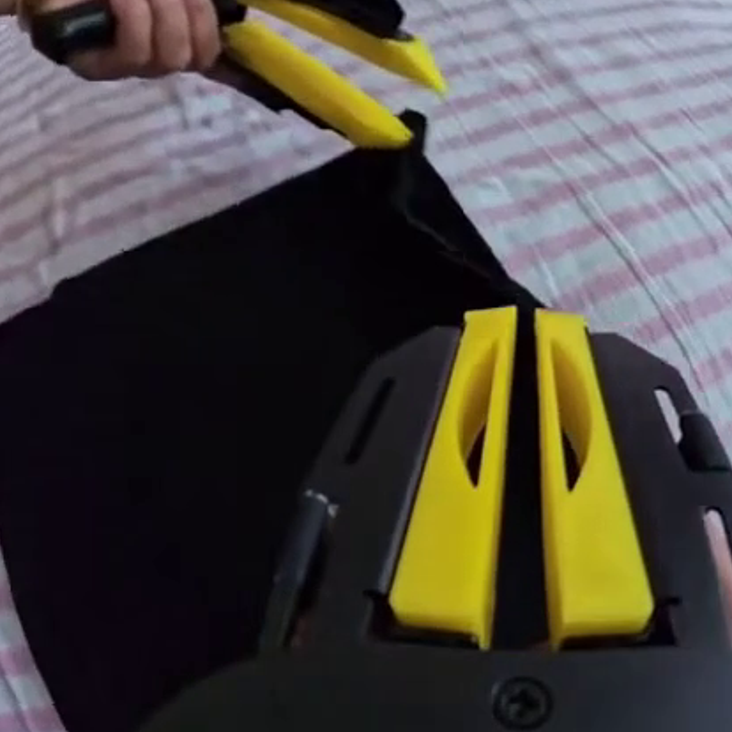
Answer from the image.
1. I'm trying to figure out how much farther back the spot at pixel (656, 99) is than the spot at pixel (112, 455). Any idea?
5.3cm
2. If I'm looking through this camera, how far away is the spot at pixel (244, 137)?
44.4cm
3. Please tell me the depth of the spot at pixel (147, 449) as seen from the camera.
33.6cm
